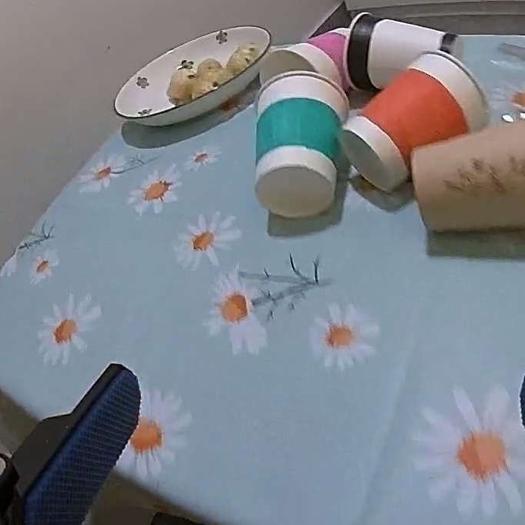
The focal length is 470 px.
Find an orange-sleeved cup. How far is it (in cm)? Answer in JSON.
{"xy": [437, 102], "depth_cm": 30.2}
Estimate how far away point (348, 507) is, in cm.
19.5
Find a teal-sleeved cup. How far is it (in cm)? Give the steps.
Location: (300, 109)
Edge pixels: (256, 143), (339, 146)
Apparent span = sqrt((339 - 256)^2 + (146 - 143)^2) = 83 px
Real span ≈ 5.8 cm
Depth = focal length * real span / apparent span = 470 * 5.8 / 83 = 32.8 cm
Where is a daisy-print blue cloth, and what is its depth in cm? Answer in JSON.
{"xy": [330, 373], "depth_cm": 24.9}
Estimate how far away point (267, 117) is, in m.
0.332
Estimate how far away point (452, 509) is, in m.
0.182
